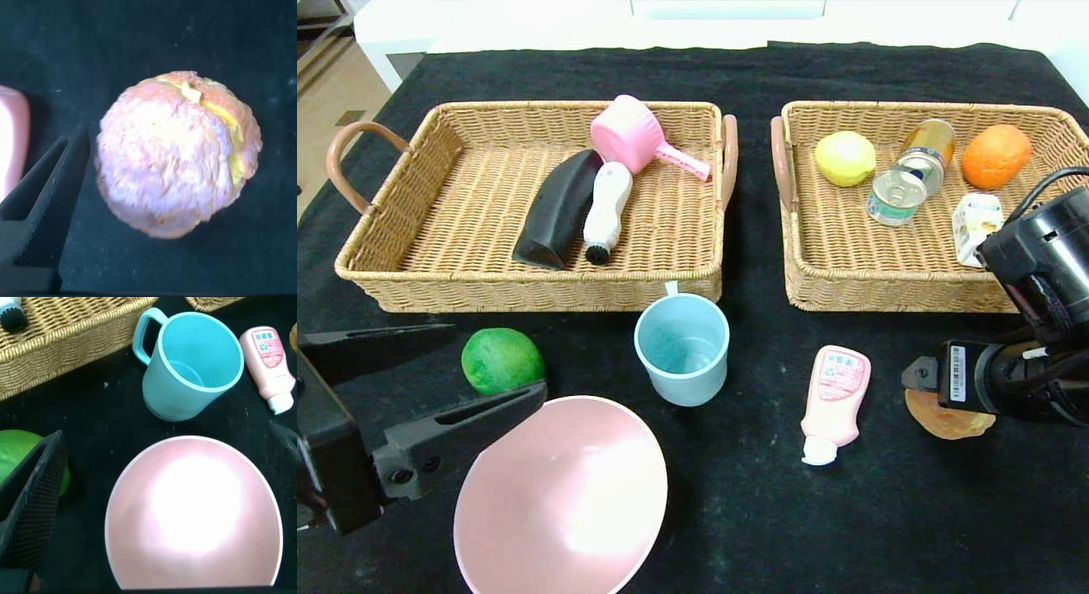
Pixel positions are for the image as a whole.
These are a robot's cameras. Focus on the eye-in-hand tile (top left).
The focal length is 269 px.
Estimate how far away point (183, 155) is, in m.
0.094
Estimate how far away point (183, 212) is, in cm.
10.1
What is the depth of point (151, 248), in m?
0.169
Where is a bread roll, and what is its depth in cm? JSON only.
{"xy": [180, 153], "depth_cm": 9.3}
